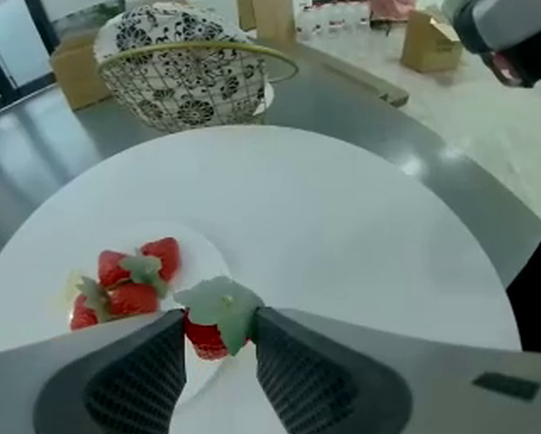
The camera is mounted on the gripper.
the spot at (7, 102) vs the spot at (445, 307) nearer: spot at (445, 307)
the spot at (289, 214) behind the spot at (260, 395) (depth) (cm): 9
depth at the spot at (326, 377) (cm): 7
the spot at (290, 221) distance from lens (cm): 24
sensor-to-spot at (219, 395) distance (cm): 16
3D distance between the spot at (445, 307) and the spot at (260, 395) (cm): 15
